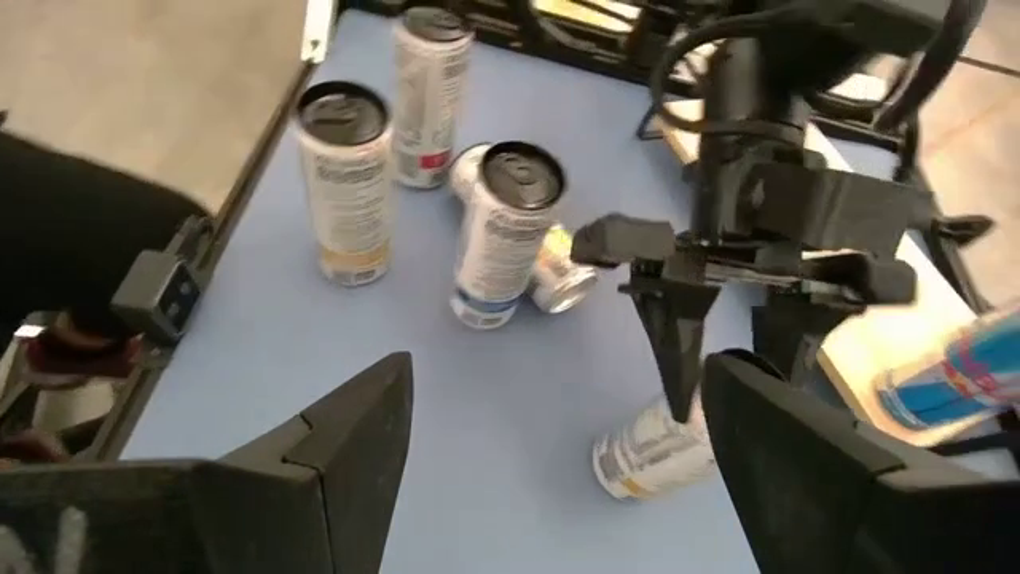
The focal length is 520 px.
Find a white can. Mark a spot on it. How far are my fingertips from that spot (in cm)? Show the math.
Where the fingertips would meet: pixel (568, 377), depth ≈ 10.9 cm
White can: pixel (515, 196), depth ≈ 29.8 cm
Ahead = object depth − fingertip depth = 29.8 − 10.9 = 18.9 cm
Right of the fingertips ≈ -1.2 cm
Down from the fingertips ≈ -7.2 cm
Distance = √(ahead² + right² + down²) = √(18.9² + (-1.2)² + (-7.2)²) = 20.3 cm
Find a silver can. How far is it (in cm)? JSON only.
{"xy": [561, 284], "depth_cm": 39.9}
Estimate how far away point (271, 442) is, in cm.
6.7
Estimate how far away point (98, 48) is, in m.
1.57
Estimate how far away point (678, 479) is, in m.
0.31
